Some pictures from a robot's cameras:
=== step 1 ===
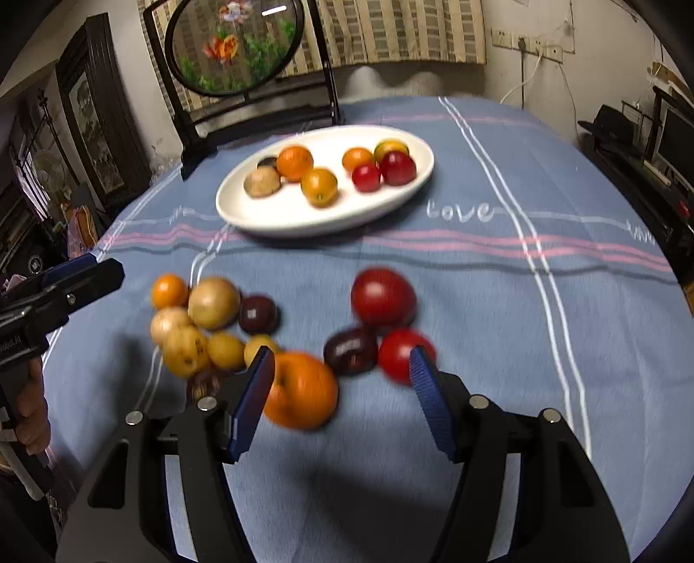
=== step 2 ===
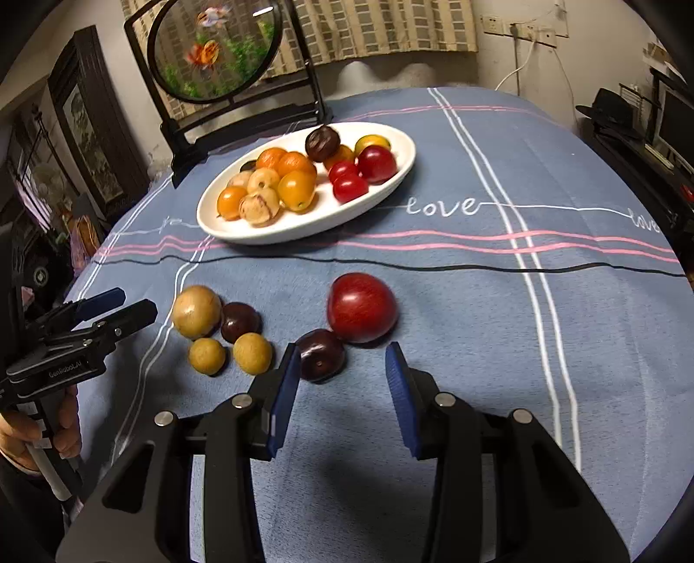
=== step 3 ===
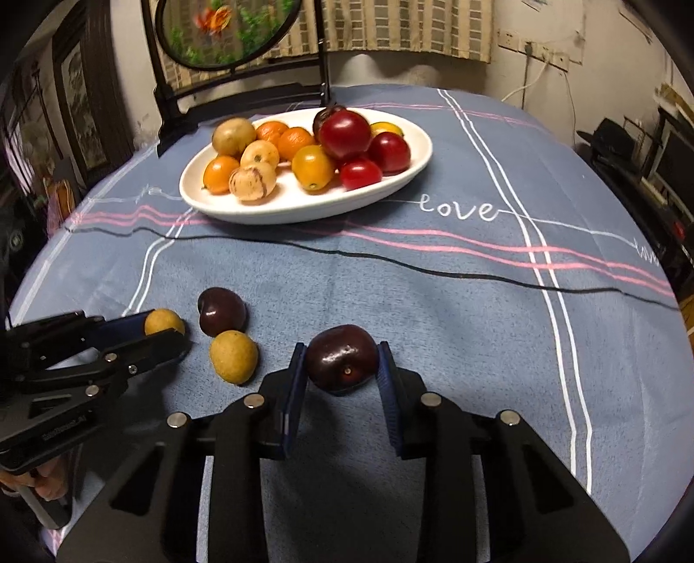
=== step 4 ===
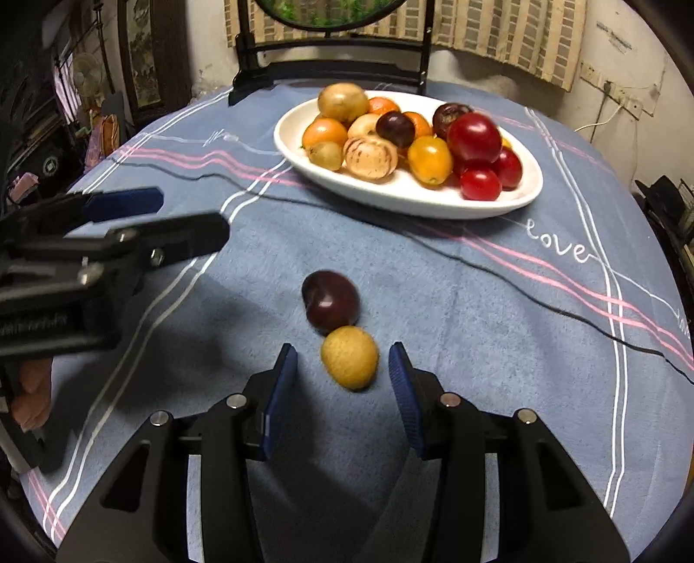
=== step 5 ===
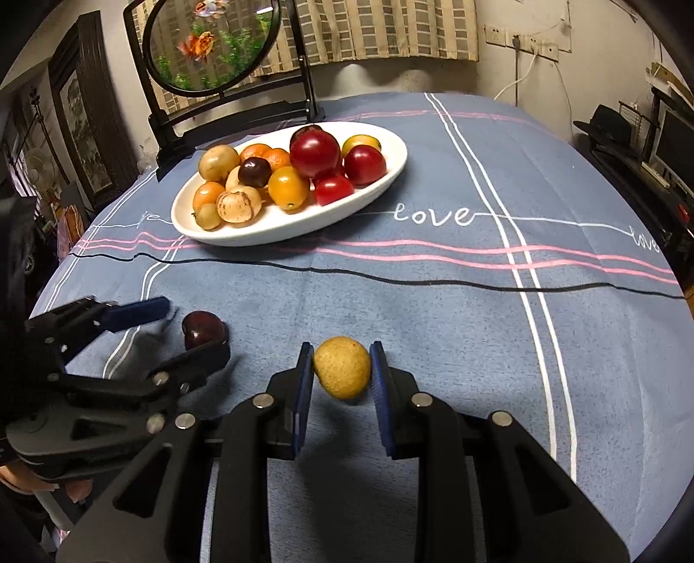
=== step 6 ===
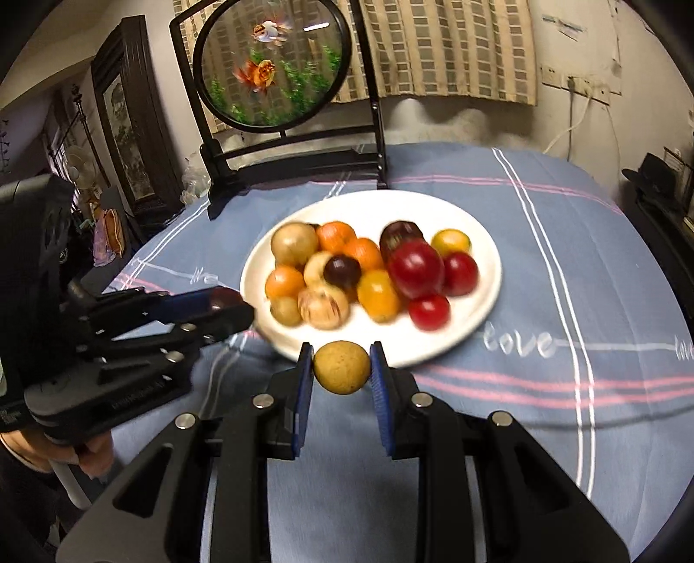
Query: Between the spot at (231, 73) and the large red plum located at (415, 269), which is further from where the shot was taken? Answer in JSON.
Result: {"value": "spot at (231, 73)"}
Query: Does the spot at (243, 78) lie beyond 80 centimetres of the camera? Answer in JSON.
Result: {"value": false}
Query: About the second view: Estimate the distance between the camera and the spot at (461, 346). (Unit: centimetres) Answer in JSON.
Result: {"value_cm": 14}
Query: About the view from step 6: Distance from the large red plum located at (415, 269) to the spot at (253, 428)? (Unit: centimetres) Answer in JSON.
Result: {"value_cm": 15}
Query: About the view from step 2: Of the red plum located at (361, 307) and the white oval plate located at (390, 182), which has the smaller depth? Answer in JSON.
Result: {"value": "red plum"}
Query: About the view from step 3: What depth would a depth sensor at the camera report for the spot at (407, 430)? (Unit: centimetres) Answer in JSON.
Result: {"value_cm": 7}
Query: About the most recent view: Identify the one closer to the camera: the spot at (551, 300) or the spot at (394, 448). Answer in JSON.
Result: {"value": "spot at (394, 448)"}
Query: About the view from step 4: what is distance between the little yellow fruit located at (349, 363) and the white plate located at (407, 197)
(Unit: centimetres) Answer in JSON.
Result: {"value_cm": 9}
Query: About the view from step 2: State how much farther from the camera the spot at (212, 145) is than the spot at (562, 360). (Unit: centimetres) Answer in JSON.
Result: {"value_cm": 36}
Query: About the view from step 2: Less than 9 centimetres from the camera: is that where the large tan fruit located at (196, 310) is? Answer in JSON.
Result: {"value": false}
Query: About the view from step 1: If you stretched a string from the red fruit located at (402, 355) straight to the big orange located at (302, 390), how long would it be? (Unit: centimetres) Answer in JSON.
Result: {"value_cm": 5}
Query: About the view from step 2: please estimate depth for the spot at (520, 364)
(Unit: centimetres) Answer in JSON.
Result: {"value_cm": 12}
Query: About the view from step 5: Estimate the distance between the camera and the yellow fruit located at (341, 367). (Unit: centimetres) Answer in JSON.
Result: {"value_cm": 11}
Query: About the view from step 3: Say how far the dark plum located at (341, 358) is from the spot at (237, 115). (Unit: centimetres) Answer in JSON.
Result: {"value_cm": 56}
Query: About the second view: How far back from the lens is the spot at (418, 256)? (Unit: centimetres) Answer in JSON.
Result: {"value_cm": 19}
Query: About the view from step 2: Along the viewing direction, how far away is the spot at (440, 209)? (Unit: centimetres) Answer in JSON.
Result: {"value_cm": 22}
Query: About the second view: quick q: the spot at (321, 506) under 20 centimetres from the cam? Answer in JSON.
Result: {"value": true}
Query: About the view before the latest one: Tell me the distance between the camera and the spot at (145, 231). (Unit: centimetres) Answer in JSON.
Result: {"value_cm": 26}
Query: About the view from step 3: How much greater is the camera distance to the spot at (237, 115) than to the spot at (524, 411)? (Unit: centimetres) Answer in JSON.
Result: {"value_cm": 35}
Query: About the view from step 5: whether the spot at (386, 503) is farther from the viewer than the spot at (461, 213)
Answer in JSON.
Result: {"value": false}
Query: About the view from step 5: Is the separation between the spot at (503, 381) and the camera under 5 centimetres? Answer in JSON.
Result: {"value": false}
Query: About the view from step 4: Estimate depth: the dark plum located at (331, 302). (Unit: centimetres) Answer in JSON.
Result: {"value_cm": 12}
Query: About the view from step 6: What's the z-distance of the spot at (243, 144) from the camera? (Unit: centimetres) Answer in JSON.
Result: {"value_cm": 115}
